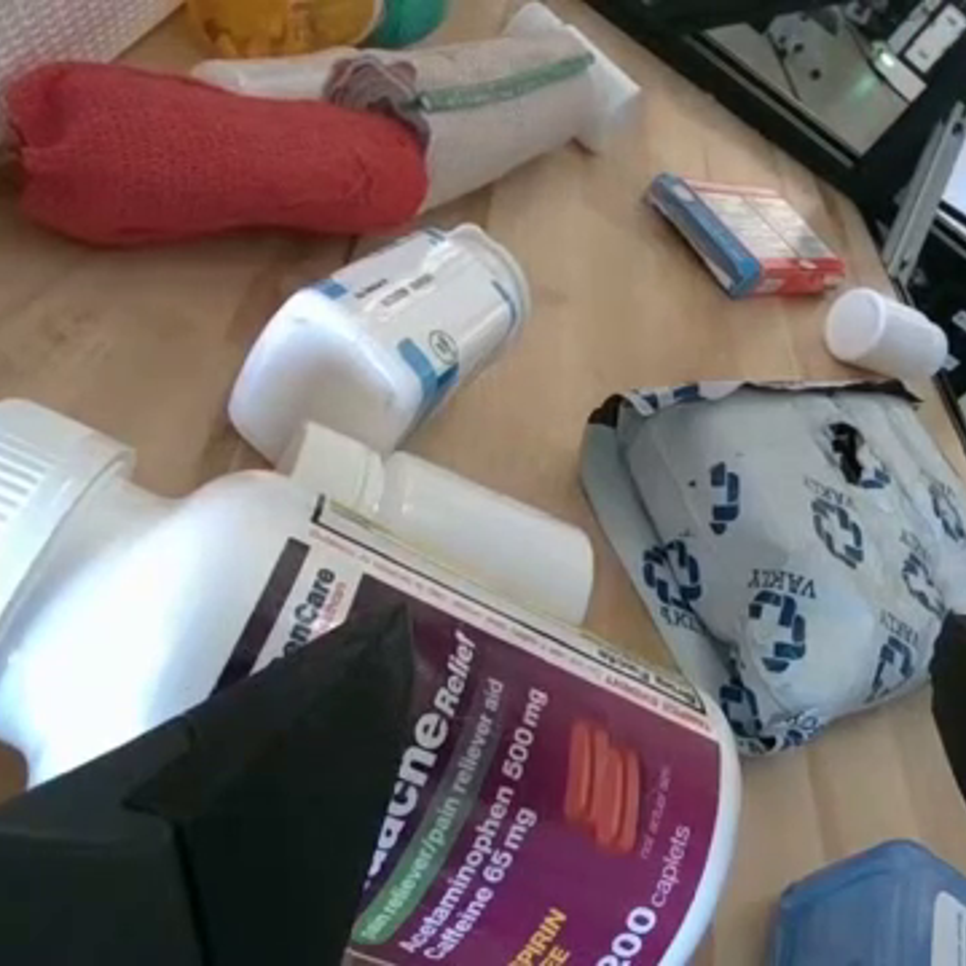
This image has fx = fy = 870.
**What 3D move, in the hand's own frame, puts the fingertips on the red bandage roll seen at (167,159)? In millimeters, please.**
Measured from the fingertips in the tool frame, the red bandage roll seen at (167,159) lies 121 millimeters left, 60 millimeters up and 142 millimeters forward.

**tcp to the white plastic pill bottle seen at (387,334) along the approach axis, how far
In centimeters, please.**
The along-axis distance from the fingertips to the white plastic pill bottle seen at (387,334) works out to 11.6 centimeters.

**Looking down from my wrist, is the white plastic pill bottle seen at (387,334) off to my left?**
Yes.

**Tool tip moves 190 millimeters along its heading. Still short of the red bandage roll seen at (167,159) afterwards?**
No.

